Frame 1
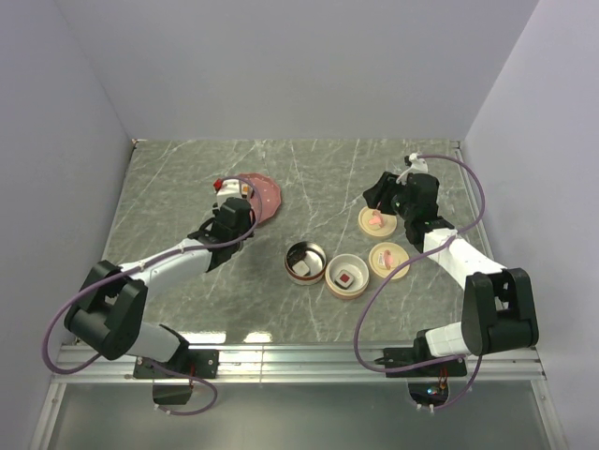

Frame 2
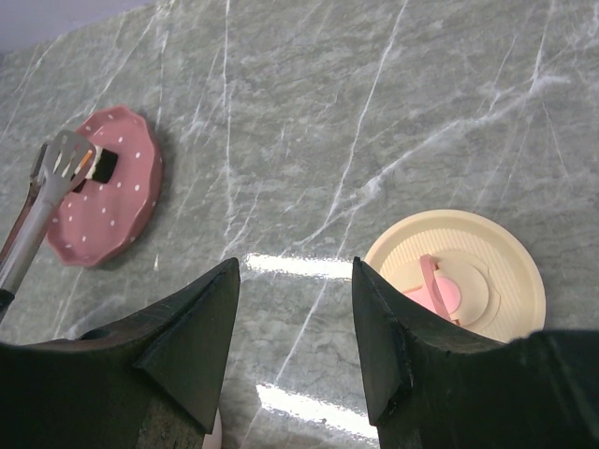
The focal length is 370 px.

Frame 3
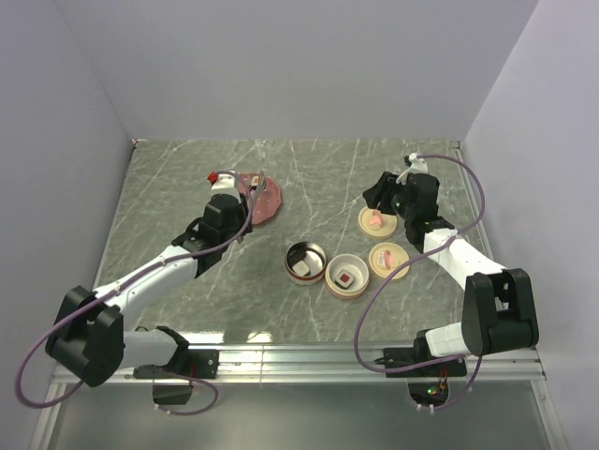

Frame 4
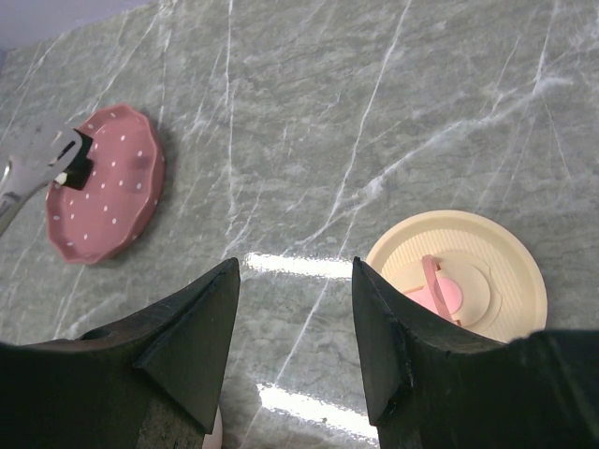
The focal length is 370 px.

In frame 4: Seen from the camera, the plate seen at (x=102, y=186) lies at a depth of 0.44 m.
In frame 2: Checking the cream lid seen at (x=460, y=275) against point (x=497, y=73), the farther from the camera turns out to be point (x=497, y=73).
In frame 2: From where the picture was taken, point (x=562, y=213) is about 0.23 m away.
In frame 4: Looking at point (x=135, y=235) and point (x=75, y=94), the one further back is point (x=75, y=94).
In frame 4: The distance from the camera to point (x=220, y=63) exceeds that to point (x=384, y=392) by 0.33 m.
